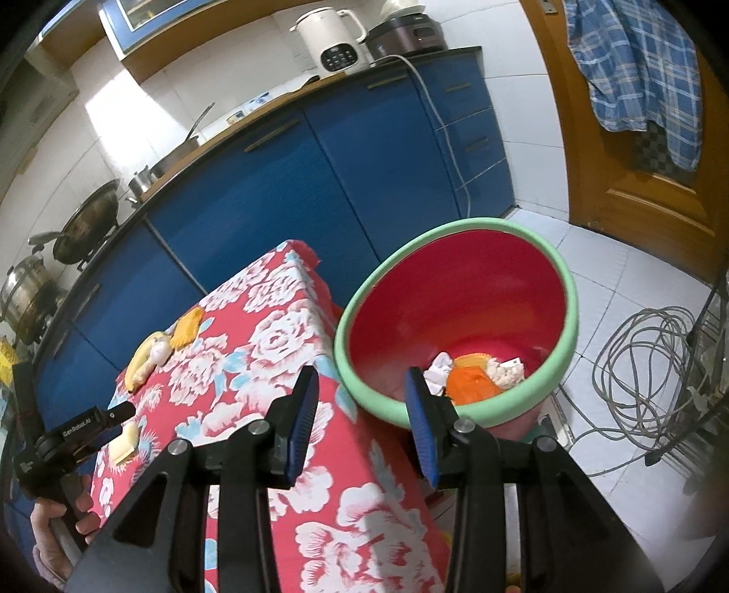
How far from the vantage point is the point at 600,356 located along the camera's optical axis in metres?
0.559

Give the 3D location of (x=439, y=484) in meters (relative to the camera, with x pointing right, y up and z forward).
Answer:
(0.022, -0.051, 0.064)

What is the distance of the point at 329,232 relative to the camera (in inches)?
29.97

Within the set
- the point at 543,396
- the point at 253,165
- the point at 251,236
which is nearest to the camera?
the point at 543,396

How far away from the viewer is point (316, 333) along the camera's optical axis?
28.1 centimetres

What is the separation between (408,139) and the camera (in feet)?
2.464

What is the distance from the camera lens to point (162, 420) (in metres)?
0.287

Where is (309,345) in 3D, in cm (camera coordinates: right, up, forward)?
(-5.2, -4.2, 27.0)

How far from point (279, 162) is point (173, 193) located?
271 mm

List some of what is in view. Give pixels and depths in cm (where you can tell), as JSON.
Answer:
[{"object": "checked shirt", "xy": [638, 68]}, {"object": "white crumpled ball", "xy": [161, 350], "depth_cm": 38.4}, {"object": "pale yellow packet", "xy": [124, 441]}, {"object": "red flowered cloth", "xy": [283, 329], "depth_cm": 31.0}, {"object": "orange ridged wrapper", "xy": [185, 331], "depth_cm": 39.3}, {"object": "banana", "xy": [141, 360], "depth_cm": 41.3}]

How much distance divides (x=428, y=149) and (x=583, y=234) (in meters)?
0.724

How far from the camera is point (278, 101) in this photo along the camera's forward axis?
0.523 m

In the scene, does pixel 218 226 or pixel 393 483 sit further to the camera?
pixel 218 226

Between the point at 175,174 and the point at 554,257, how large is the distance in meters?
0.699

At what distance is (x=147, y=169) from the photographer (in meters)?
0.712

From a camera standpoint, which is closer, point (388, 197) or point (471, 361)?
point (471, 361)

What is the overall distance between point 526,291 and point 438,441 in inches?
11.79

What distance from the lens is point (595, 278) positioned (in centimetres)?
71.9
